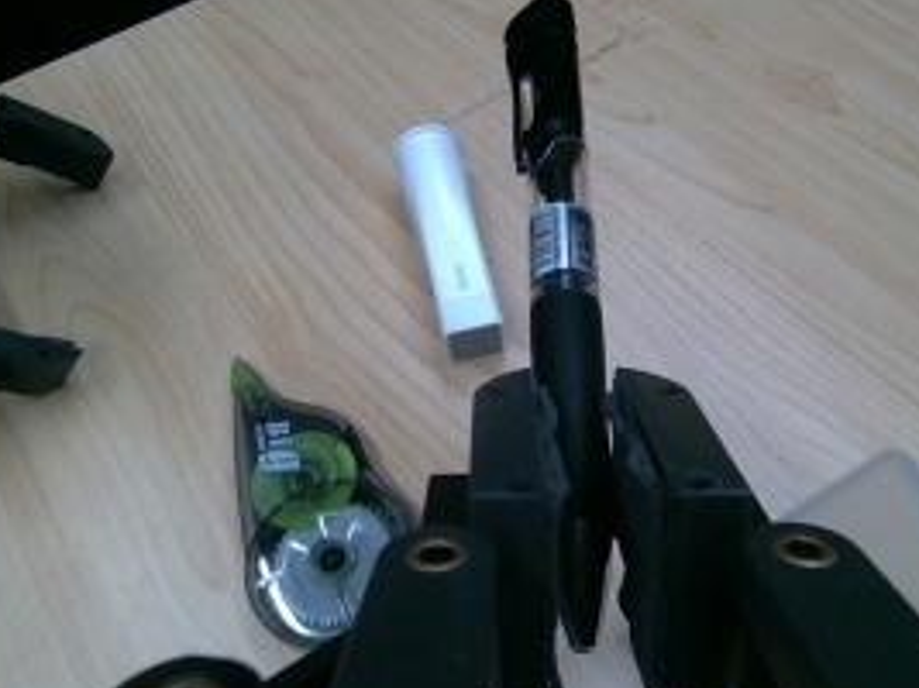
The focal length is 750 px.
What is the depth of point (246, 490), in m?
0.216
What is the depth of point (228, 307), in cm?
26.6
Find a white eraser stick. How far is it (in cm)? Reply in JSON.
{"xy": [428, 149], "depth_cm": 26.9}
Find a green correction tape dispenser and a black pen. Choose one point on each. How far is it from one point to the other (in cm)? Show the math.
Green correction tape dispenser: pixel (325, 514), depth ~ 21.0 cm
Black pen: pixel (569, 369), depth ~ 10.4 cm
Offset in the image plane ~ 7.2 cm
Depth offset = 21.0 - 10.4 = 10.6 cm
Total distance = sqrt(offset in the image plane**2 + depth offset**2) = sqrt(7.2**2 + 10.6**2) = 12.8 cm
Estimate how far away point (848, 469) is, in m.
0.227
